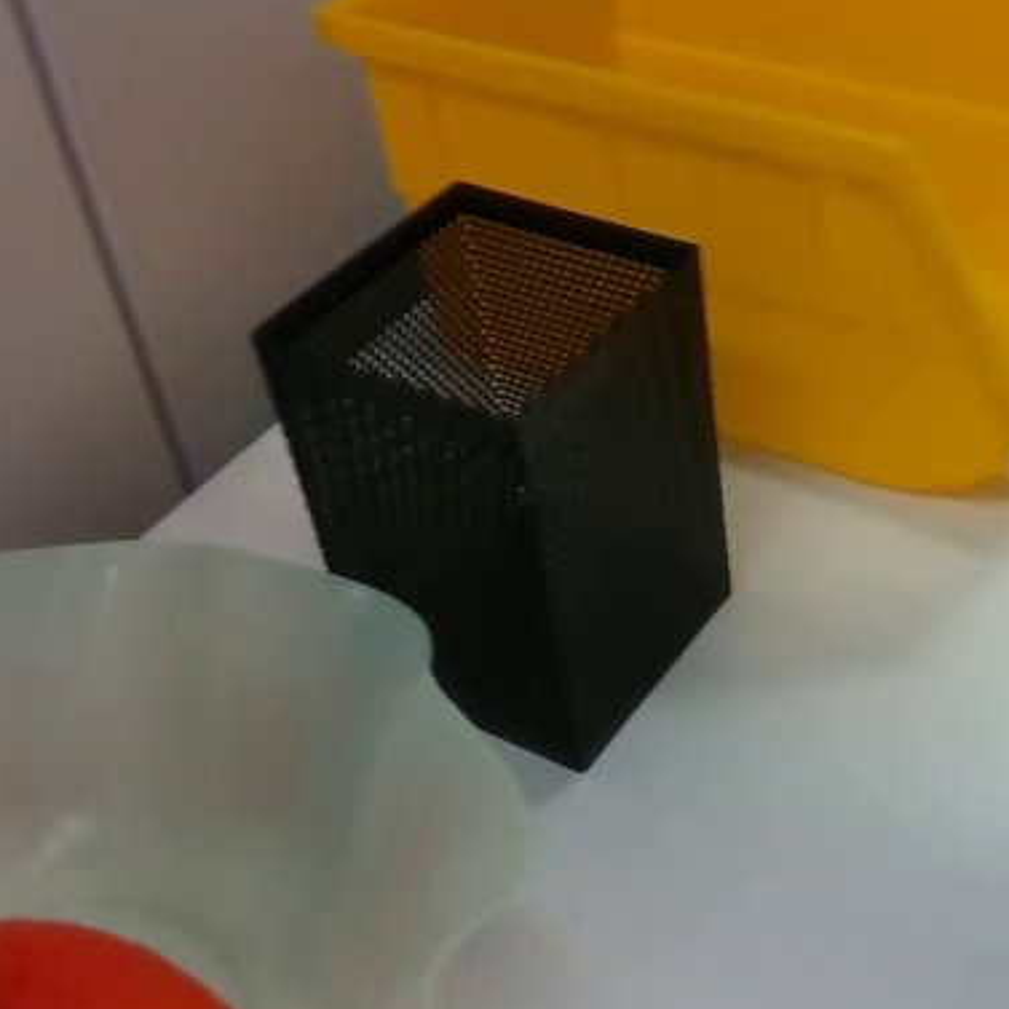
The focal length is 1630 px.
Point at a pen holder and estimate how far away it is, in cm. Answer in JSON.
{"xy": [467, 459], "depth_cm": 33.2}
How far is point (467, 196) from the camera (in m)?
0.390
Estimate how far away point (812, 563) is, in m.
0.439
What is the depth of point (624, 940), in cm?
35.3
